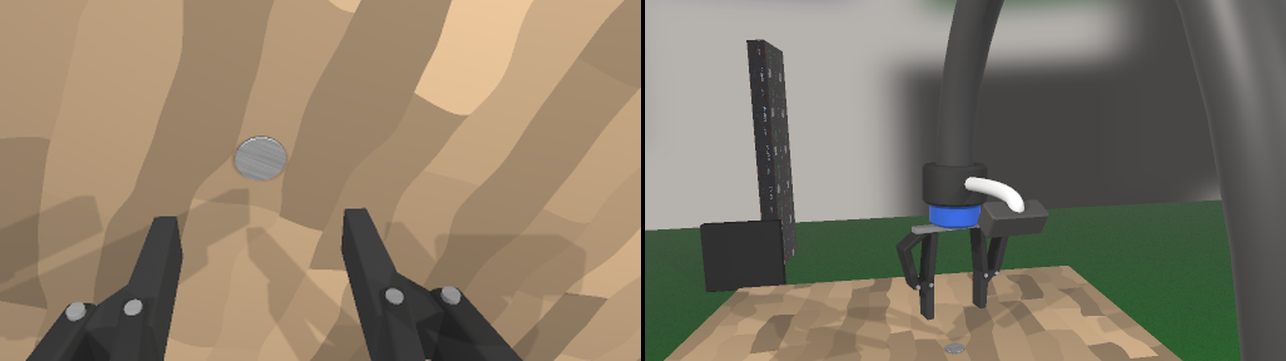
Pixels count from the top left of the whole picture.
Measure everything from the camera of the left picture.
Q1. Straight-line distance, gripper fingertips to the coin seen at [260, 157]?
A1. 43 mm

